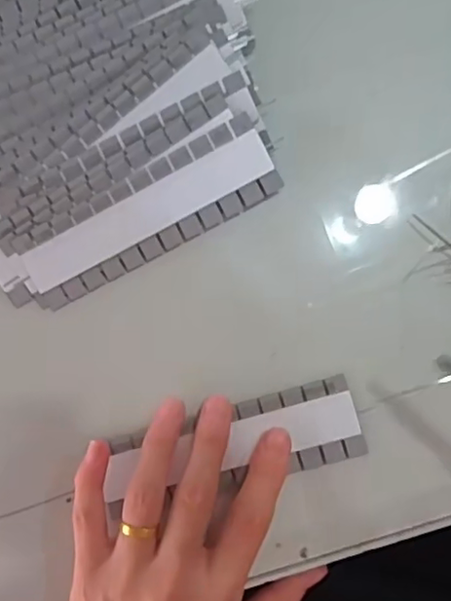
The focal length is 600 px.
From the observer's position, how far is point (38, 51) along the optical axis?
28.3 centimetres

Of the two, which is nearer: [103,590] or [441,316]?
[103,590]

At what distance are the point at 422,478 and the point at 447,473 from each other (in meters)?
0.01

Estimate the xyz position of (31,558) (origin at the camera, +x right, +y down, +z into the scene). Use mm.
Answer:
(-97, 129, 284)

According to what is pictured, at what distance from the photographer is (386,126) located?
304 millimetres

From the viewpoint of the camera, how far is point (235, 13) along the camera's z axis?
11.35 inches

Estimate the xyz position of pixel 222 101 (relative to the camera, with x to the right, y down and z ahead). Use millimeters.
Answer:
(-2, -91, 284)

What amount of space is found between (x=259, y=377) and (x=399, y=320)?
0.232ft

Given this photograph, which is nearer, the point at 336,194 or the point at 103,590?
the point at 103,590

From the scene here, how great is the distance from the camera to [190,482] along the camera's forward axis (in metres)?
0.26

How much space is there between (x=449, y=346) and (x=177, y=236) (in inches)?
5.40

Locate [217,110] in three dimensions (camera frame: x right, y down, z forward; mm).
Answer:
(-5, -87, 284)

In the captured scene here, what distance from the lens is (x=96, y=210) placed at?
283mm

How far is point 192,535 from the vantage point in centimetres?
25.6

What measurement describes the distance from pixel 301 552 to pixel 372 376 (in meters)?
0.09

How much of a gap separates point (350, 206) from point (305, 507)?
5.70 inches

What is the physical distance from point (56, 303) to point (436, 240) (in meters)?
0.18

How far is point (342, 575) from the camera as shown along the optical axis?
1.313ft

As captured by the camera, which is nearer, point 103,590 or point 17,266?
point 103,590

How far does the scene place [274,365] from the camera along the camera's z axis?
29.3 centimetres

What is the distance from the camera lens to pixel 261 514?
26.9 centimetres
